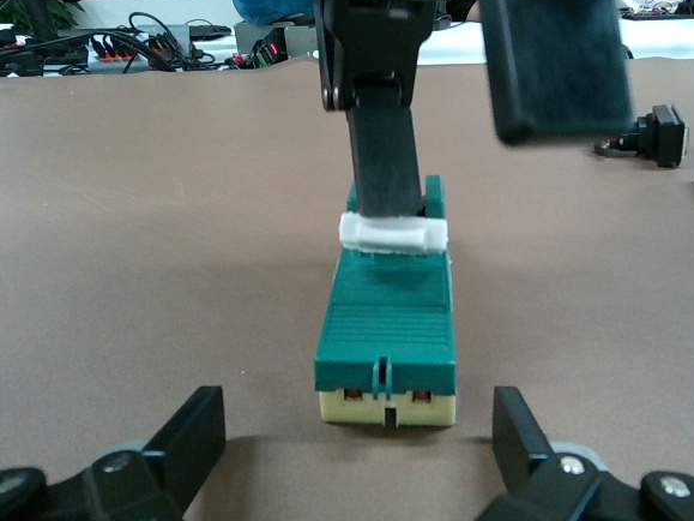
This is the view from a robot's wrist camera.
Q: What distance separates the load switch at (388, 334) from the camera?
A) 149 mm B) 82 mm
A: A) 149 mm
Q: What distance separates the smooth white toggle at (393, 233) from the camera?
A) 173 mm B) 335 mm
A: A) 173 mm
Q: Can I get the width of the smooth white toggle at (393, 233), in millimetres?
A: 13 mm
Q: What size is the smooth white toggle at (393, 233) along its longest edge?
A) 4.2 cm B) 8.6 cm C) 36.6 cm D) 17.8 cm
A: A) 4.2 cm
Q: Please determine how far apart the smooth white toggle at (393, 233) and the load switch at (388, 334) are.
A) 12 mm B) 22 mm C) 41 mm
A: C) 41 mm
